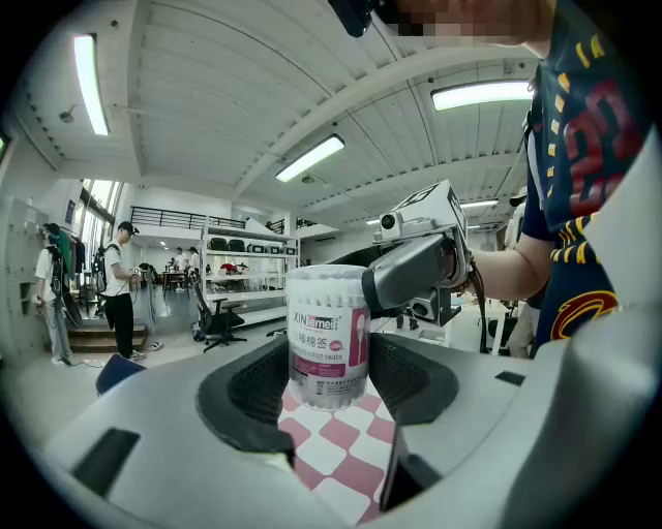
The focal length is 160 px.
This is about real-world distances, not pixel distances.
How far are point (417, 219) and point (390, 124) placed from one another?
7.387 feet

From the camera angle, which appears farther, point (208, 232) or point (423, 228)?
point (208, 232)

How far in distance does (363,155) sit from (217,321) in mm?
3231

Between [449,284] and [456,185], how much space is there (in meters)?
4.096

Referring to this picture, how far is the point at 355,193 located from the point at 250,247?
2.515 m

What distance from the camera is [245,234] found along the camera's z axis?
279.0cm

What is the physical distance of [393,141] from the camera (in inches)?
70.61

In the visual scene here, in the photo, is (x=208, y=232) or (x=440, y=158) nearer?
(x=440, y=158)

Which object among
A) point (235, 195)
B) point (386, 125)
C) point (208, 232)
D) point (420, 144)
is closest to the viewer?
point (386, 125)

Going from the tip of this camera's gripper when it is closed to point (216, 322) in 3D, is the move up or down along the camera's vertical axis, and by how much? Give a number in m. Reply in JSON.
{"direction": "down", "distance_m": 0.754}

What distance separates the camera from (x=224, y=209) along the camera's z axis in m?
7.069

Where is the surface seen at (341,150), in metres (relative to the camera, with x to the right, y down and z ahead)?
(0.191, -1.688, 2.070)

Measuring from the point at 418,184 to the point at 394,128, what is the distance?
68.30 inches

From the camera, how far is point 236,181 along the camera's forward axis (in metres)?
2.694

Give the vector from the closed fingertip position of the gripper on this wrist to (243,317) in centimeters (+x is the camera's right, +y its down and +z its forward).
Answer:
(-171.4, 107.7, 267.1)

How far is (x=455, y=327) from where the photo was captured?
1.271 meters

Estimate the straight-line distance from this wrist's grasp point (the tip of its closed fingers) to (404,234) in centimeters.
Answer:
12.2

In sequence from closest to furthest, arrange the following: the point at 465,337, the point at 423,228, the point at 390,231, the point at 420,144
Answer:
the point at 423,228, the point at 390,231, the point at 465,337, the point at 420,144

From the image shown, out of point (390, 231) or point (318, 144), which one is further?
point (318, 144)

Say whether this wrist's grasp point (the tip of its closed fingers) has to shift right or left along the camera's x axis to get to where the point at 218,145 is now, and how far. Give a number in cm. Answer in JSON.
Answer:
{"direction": "left", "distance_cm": 160.9}

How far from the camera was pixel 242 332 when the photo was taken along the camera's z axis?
2.496 meters

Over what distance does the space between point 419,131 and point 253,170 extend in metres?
2.604

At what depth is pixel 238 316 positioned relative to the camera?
2.013 meters

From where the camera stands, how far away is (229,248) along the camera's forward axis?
2.485 m

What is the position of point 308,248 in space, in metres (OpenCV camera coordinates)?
(-0.894, -0.557, 6.713)

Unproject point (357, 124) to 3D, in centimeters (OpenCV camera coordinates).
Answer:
(34.9, -170.6, 155.5)

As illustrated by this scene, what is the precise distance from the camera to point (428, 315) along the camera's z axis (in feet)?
0.489
